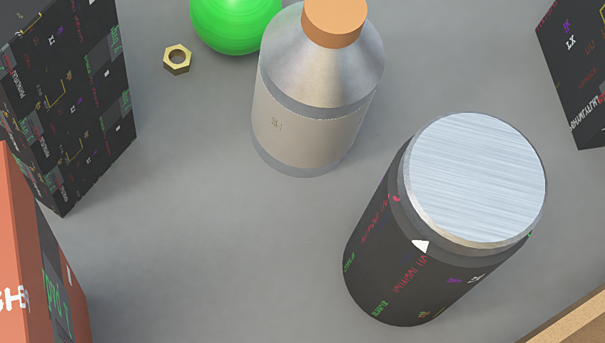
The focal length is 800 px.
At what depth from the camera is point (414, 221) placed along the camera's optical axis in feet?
1.097

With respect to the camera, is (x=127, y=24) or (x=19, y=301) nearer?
(x=19, y=301)

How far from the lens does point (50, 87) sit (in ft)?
1.141

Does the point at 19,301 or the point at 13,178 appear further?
the point at 13,178

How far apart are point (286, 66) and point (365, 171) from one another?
118 mm

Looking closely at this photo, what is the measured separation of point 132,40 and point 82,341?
0.207 meters

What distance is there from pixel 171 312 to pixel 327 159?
123 mm

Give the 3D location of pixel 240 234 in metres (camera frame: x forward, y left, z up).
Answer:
(0.465, 0.036, -0.036)

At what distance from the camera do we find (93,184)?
46.3cm

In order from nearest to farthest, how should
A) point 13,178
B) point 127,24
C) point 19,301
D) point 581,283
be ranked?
1. point 19,301
2. point 13,178
3. point 581,283
4. point 127,24

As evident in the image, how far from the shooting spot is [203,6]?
0.468 meters

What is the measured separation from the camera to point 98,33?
356 mm

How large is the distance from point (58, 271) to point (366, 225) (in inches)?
5.76

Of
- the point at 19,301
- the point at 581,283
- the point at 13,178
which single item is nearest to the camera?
the point at 19,301

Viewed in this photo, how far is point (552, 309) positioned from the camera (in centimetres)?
47.0

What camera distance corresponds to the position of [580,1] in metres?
0.486

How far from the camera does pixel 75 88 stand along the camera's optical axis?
36.9 cm

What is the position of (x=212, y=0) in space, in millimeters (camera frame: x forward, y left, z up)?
(465, 52, 99)

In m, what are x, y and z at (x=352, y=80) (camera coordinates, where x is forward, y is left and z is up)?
(0.396, -0.024, 0.045)

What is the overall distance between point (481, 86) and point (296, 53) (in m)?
0.179

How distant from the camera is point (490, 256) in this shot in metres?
0.340

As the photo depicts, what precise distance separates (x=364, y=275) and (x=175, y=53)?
0.627 ft
